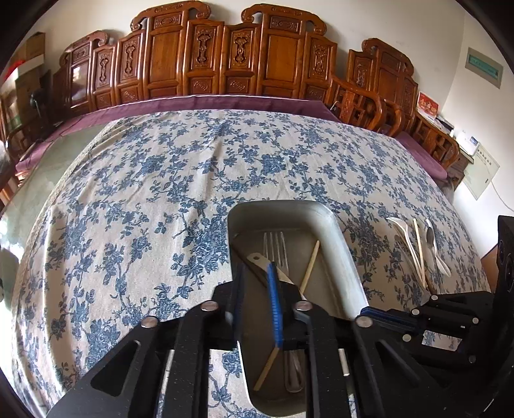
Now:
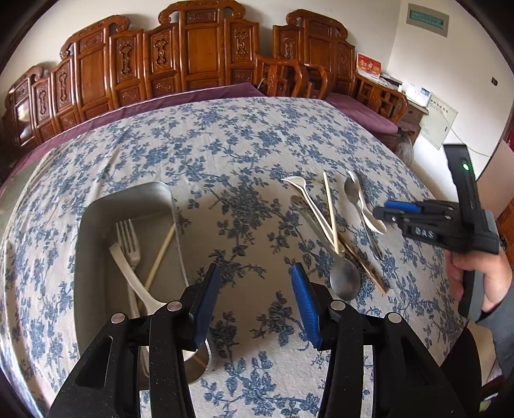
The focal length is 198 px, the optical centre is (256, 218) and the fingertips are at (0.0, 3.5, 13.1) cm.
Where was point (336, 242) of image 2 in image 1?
[424, 279]
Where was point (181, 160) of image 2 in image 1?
[302, 176]
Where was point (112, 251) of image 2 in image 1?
[255, 261]
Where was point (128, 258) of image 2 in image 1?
[282, 270]
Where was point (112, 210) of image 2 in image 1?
[253, 216]
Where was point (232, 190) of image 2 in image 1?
[354, 220]
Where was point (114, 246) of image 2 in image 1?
[254, 256]
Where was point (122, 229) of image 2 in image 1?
[271, 241]
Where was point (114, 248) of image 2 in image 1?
[257, 258]
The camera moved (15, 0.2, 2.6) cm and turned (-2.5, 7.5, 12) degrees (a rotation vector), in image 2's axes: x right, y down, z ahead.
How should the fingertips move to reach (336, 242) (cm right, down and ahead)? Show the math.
In image 1: (424, 279)
Lens distortion: too large to triangulate
Depth by eye ≈ 23.4 cm
Right of the camera ≈ 10.1 cm
Down from the camera ≈ 3.0 cm
From the fingertips = (right, down, depth) - fingertips = (10.1, 3.0, 23.4) - (0.0, 3.5, 13.1) = (10.1, -0.5, 10.3) cm
Would closing now pinch that exact spot? no
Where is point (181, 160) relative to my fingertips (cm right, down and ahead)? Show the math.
In image 1: (302, 176)
Lens distortion: too large to triangulate
Depth by eye ≈ 32.1 cm
Right of the camera ≈ -13.2 cm
Down from the camera ≈ -10.4 cm
From the fingertips = (right, down, depth) - fingertips = (-13.2, -10.4, 32.1) - (0.0, 3.5, 13.1) = (-13.2, -13.9, 19.0) cm
Would closing now pinch that exact spot? no
